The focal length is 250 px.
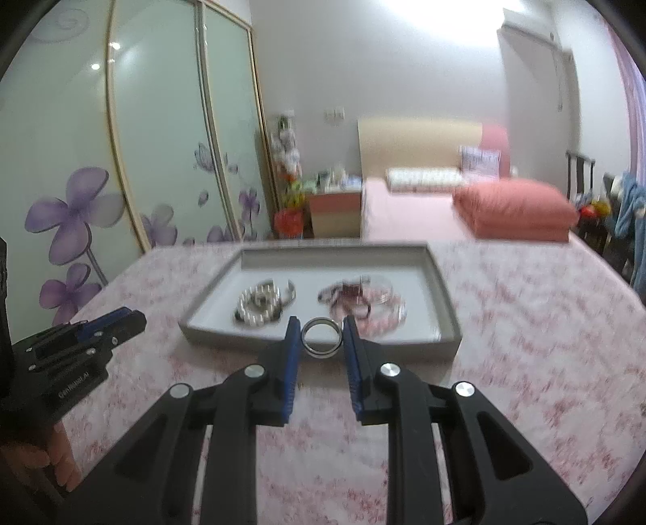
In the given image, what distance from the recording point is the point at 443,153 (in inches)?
73.02

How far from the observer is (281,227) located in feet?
6.850

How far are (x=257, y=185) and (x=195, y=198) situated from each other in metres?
0.828

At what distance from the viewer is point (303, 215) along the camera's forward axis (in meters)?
2.209

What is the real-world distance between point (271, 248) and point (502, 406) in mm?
405

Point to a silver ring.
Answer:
(322, 337)

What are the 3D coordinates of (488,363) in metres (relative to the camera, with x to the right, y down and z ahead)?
(0.174, 0.105, 0.202)

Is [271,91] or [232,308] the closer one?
[232,308]

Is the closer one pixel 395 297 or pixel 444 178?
pixel 395 297

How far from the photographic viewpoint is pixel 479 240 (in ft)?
3.446

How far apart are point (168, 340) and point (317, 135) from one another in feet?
7.188

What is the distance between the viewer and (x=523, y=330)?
223 millimetres

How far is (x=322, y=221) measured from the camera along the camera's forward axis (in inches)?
83.61

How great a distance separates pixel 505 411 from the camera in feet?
0.491

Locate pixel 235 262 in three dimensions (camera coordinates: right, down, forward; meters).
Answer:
(-0.150, -0.002, 0.414)

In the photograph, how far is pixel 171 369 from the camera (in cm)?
24.4

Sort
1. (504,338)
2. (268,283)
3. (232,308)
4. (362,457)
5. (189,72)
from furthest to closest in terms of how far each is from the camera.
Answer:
(189,72), (268,283), (232,308), (504,338), (362,457)

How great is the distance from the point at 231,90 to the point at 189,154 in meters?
0.763

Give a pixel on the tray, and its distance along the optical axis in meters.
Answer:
(440, 279), 0.295 meters
